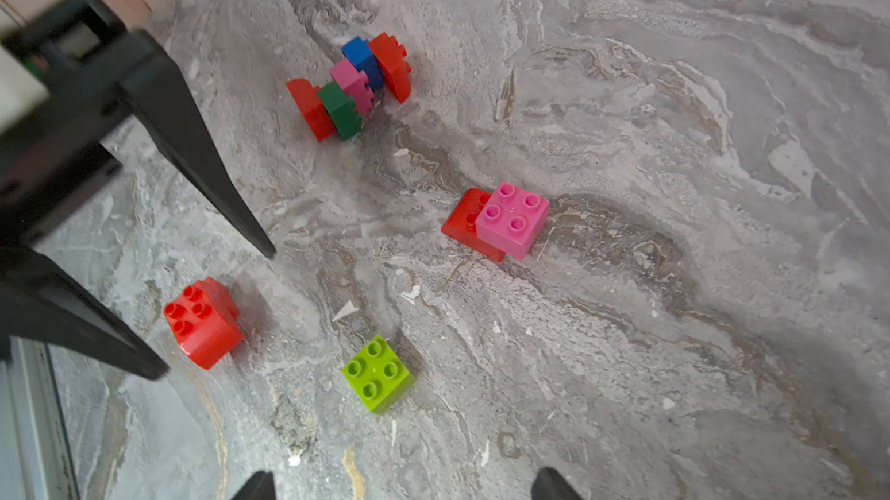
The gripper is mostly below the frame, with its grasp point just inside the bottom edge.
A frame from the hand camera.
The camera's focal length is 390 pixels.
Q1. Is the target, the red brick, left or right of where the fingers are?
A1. left

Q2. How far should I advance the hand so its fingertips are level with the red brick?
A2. About 15.3 cm.

